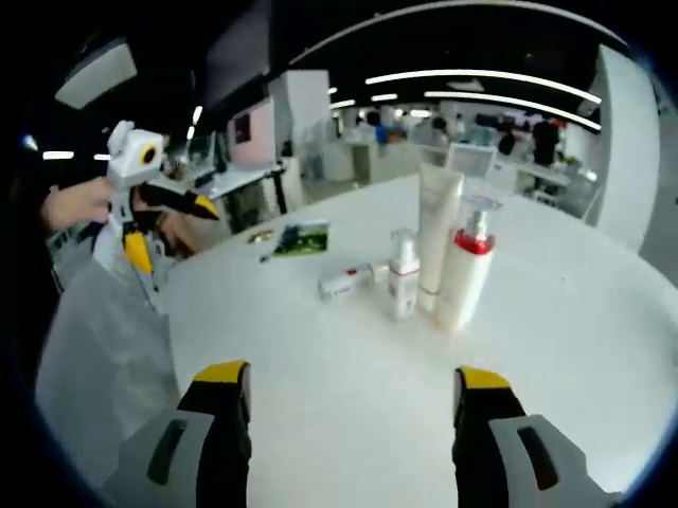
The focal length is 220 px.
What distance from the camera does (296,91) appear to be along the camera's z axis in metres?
3.480

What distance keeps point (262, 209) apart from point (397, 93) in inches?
181.68

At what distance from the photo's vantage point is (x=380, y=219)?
1.844 ft

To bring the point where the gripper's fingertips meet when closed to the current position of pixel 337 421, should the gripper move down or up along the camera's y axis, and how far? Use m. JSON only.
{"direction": "down", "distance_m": 0.099}

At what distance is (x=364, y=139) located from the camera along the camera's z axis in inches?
118.90

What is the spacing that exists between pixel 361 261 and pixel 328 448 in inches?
12.20

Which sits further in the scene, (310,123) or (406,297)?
(310,123)

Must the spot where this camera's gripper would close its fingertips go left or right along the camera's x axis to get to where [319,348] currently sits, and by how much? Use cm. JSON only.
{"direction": "left", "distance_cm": 5.3}

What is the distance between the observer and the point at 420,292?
0.965 ft

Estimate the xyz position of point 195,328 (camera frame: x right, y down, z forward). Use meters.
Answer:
(-0.256, 0.104, 0.288)

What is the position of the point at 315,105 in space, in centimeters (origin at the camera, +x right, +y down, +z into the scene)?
(-80.1, -335.4, 382.0)

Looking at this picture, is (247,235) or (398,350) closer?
(398,350)

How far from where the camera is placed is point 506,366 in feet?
0.664

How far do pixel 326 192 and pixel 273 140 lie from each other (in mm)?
2928

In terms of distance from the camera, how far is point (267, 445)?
0.156 metres

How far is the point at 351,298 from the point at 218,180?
737mm

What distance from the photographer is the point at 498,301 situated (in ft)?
0.962

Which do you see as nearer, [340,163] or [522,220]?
[522,220]

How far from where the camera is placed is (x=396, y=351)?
24.8 centimetres

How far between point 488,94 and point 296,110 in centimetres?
415.8

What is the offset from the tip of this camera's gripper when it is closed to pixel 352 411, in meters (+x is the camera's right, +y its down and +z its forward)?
(-0.012, 0.091, 0.063)

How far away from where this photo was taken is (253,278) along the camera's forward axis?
390mm

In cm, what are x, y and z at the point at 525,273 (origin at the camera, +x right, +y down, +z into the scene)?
(32.9, 1.8, 33.7)

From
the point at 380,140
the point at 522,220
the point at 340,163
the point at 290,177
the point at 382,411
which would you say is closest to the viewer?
the point at 382,411

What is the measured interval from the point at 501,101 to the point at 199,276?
18.384ft

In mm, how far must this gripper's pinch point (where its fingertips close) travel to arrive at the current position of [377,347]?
137

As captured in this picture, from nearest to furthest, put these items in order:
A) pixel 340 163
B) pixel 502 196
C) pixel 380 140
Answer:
pixel 502 196 → pixel 380 140 → pixel 340 163
